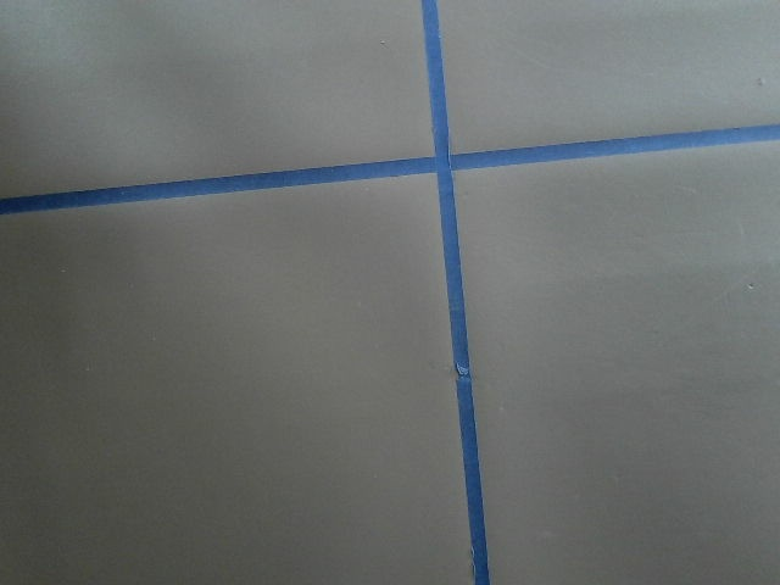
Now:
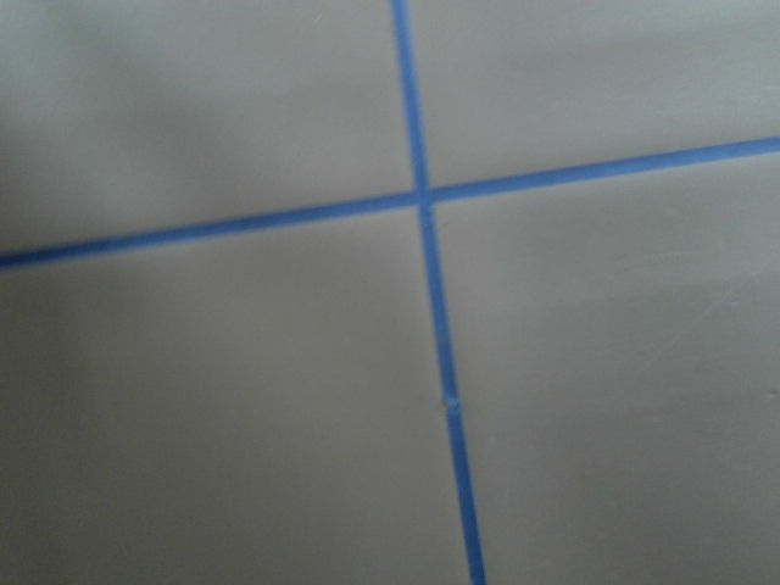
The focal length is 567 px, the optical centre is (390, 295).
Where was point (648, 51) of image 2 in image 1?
[680, 28]
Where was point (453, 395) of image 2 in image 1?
[465, 364]
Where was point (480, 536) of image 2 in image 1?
[483, 508]
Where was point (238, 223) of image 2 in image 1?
[254, 178]
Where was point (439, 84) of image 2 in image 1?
[467, 48]
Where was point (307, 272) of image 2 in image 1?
[322, 232]
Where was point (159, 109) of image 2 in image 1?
[177, 55]
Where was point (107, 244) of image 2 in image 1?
[118, 192]
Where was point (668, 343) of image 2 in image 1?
[682, 323]
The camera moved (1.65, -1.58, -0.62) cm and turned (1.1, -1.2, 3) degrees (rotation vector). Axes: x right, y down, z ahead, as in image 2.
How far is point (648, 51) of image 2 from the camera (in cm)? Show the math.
In image 1: (680, 28)
Lens distortion: small
With the camera's turn undone = (680, 28) rotated by (-1.1, 1.2, -3) degrees = (678, 23)
Shift in x = 678 - 648 = 30 px
Pixels from centre = 678 - 390 = 288 px
Depth = (focal length · move right - pixels from centre · move ahead) / shift = (567 · 1.65 - 288 · (-0.62)) / 30 = (935.55 - (-178.56)) / 30 = 1114.11 / 30 = 37.1 cm
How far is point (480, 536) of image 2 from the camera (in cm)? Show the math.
In image 1: (483, 508)
Lens distortion: small
With the camera's turn undone = (483, 508) rotated by (-1.1, 1.2, -3) degrees = (507, 516)
Shift in x = 507 - 480 = 27 px
Pixels from centre = 507 - 390 = 117 px
Depth = (focal length · move right - pixels from centre · move ahead) / shift = (567 · 1.65 - 117 · (-0.62)) / 27 = (935.55 - (-72.54)) / 27 = 1008.09 / 27 = 37.3 cm
